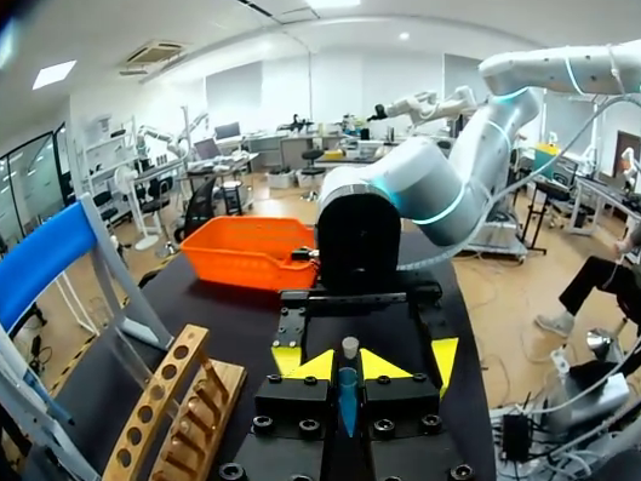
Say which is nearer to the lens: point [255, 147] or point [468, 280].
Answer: Point [468, 280]
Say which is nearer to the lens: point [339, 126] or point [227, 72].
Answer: Point [339, 126]
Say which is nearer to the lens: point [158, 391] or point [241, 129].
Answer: Point [158, 391]
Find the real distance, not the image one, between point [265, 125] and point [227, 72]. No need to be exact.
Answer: 173 cm
